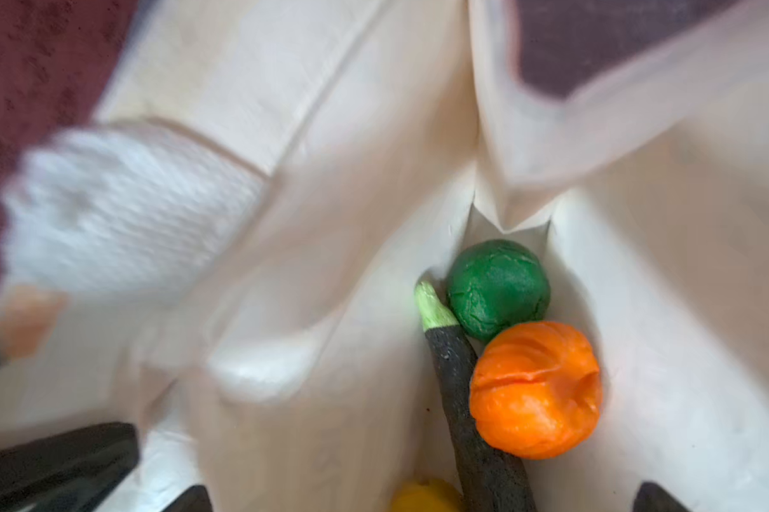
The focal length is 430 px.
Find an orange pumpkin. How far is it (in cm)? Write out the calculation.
Pixel: (534, 390)
Endpoints: (471, 390), (601, 390)
Size in pixels = 601 - 471 = 130 px
True size ≈ 7.1 cm
Distance = focal length · true size / size in pixels = 430 · 7.1 / 130 = 23.5 cm
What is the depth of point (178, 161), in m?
0.07
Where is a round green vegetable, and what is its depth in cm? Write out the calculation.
Pixel: (496, 279)
Endpoints: (450, 305), (542, 268)
Size in pixels = √((542 - 450)² + (305 - 268)²) = 99 px
True size ≈ 6.3 cm
Distance = focal length · true size / size in pixels = 430 · 6.3 / 99 = 27.4 cm
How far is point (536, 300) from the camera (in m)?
0.27
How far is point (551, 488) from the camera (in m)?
0.26
